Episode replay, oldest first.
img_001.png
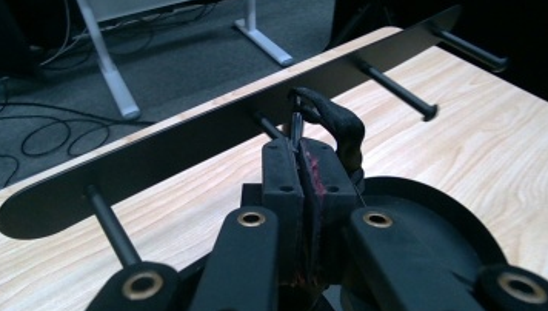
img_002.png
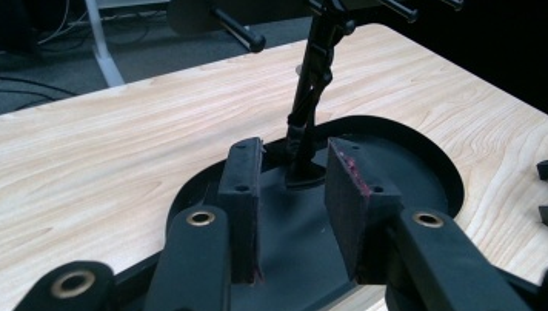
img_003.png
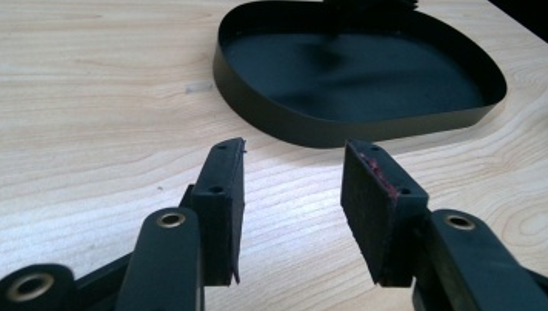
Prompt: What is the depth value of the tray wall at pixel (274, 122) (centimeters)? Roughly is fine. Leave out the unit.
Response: 23

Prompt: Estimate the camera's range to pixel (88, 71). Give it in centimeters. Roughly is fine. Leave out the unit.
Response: 23

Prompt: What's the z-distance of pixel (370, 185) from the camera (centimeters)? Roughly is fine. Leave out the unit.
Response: 8

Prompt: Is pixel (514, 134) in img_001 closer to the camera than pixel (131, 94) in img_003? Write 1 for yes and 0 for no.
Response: 0

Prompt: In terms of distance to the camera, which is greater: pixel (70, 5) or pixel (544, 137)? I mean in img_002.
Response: pixel (70, 5)

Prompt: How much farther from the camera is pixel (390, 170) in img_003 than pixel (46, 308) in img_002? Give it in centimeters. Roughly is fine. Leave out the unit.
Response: 4

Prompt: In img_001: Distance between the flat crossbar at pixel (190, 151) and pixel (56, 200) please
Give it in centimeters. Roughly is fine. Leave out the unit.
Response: 5

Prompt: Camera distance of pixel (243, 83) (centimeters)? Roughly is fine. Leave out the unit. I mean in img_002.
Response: 46

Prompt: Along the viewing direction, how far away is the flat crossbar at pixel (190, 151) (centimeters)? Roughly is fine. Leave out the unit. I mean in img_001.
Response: 12

